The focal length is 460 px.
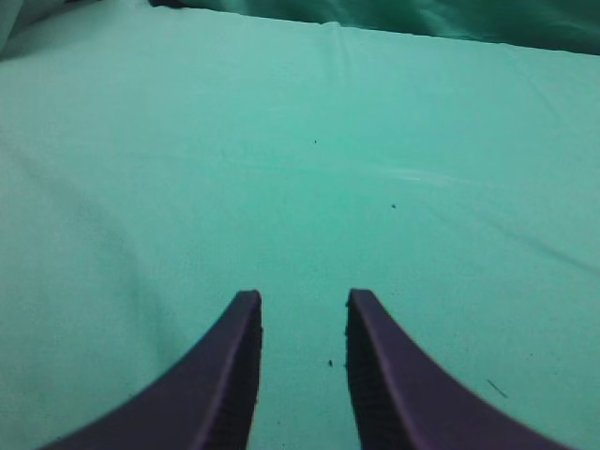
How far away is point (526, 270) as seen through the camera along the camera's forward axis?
1.040 ft

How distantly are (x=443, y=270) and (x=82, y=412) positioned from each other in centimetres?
22.6

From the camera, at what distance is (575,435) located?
8.98 inches

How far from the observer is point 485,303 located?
291 millimetres

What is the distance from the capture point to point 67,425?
0.713ft

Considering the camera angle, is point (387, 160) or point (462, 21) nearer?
point (387, 160)

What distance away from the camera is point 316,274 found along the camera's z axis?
11.76 inches

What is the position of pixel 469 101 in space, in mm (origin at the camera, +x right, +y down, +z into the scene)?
(183, -117, 502)

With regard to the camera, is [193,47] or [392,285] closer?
[392,285]

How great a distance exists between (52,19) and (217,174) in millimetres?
343

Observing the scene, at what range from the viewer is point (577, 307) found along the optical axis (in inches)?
11.58

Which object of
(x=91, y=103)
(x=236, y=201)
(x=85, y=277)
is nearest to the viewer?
(x=85, y=277)

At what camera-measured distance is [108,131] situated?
1.321ft

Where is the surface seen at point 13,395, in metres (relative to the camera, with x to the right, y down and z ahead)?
(-0.140, 0.091, 0.227)

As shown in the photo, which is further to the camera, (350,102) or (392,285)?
(350,102)

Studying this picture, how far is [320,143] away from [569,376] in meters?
0.255

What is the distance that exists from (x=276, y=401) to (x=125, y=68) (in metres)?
0.389

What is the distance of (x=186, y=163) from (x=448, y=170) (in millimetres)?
223

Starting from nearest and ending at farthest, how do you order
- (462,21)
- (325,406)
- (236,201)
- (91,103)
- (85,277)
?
(325,406), (85,277), (236,201), (91,103), (462,21)

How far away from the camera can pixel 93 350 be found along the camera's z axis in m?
0.249

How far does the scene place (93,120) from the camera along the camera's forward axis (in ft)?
1.356

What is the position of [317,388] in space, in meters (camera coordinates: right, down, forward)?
(0.009, 0.093, 0.240)

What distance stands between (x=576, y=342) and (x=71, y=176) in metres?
0.361
